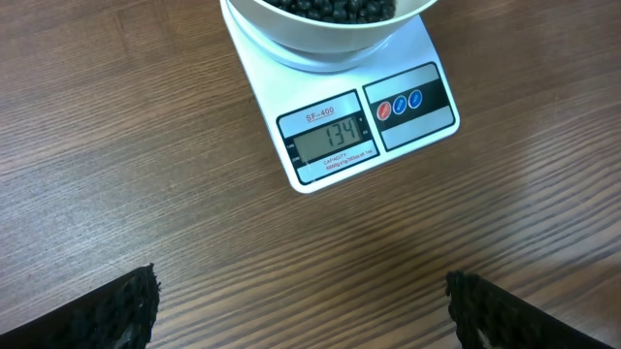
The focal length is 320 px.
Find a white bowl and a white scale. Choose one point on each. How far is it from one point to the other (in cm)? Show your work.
White bowl: pixel (309, 35), depth ≈ 17.3 cm
White scale: pixel (359, 107), depth ≈ 24.5 cm
Gap in the image plane ≈ 4.6 cm
Depth gap = 24.5 - 17.3 = 7.2 cm
Distance = sqrt(gap in the image plane^2 + depth gap^2) = sqrt(4.6^2 + 7.2^2) = 8.5 cm
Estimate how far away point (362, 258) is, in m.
0.254
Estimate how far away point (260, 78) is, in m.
0.235
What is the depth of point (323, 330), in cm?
24.4
